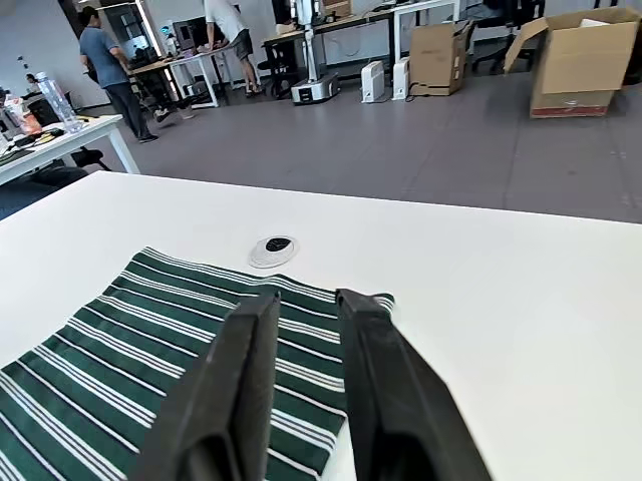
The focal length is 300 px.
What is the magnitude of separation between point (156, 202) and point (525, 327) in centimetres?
57.1

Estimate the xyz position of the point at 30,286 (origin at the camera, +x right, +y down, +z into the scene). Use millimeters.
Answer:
(-391, 33, 410)

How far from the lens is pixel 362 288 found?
309mm

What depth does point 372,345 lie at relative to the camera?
2.62 inches

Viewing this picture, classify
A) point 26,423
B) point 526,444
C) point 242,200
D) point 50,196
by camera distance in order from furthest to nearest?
point 50,196 > point 242,200 > point 26,423 > point 526,444

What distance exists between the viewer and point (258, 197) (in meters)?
0.493

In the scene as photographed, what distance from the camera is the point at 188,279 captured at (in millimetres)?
362

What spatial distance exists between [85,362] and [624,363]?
44.4 centimetres

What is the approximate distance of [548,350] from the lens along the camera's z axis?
0.230m

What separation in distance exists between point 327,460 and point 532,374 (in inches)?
6.18

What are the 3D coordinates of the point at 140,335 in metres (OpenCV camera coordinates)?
(-0.176, 0.073, 0.302)

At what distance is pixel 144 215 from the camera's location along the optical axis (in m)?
0.513

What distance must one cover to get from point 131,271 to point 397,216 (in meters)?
0.349

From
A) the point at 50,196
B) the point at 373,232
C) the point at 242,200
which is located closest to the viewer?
the point at 373,232

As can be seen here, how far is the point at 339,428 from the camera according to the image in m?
0.206

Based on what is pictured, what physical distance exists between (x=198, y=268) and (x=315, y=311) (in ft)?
0.566

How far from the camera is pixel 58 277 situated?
41.4 cm

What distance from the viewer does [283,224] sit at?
0.419 meters

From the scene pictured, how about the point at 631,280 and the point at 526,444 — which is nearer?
the point at 526,444

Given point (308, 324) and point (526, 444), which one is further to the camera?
point (308, 324)

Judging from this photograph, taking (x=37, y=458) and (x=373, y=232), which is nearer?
(x=37, y=458)

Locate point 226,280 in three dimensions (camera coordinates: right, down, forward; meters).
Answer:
(-0.107, 0.022, 0.349)

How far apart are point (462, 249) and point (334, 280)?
5.55 inches
